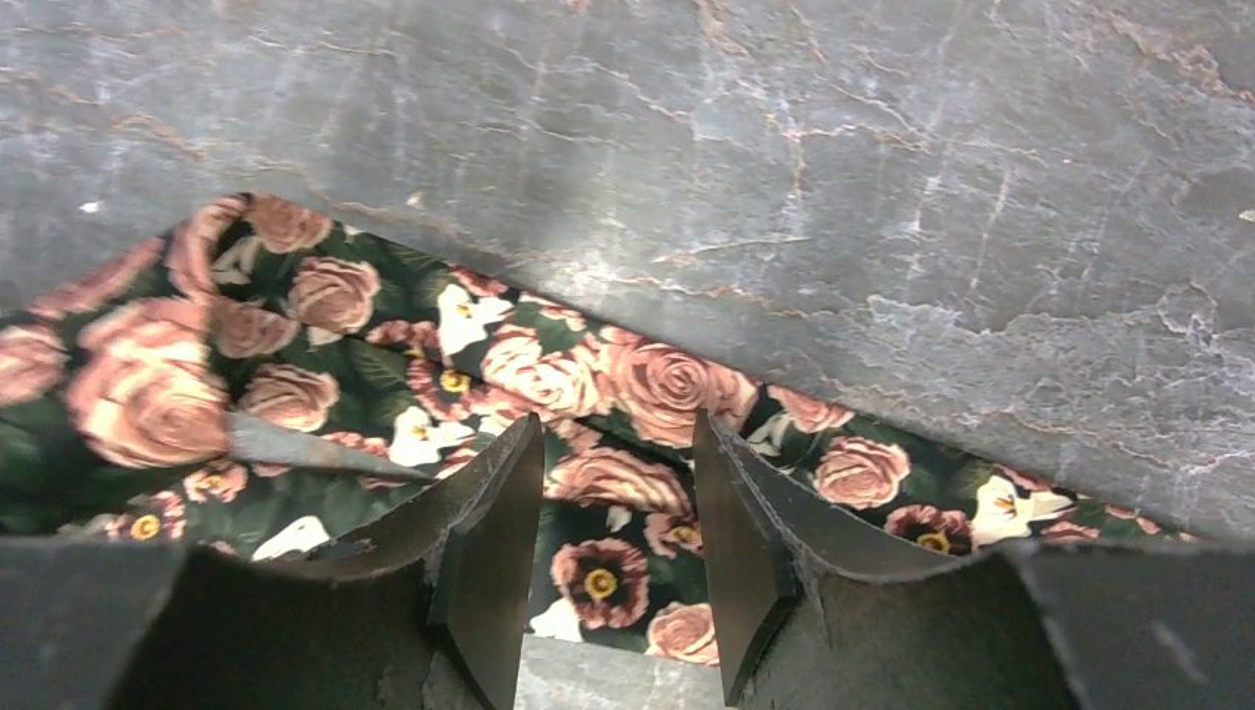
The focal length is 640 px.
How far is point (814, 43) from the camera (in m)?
0.147
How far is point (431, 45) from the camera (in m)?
0.165
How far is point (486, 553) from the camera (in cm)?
8.2
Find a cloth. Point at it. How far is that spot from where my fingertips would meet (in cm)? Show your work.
Where the fingertips would meet: pixel (617, 429), depth ≈ 15.0 cm
Cloth: pixel (268, 314), depth ≈ 14.5 cm
Forward = object depth − fingertip depth = 14.5 − 15.0 = -0.5 cm
Right of the fingertips ≈ -8.0 cm
Down from the fingertips ≈ -2.7 cm
Distance = √(forward² + right² + down²) = √((-0.5)² + (-8.0)² + (-2.7)²) = 8.5 cm
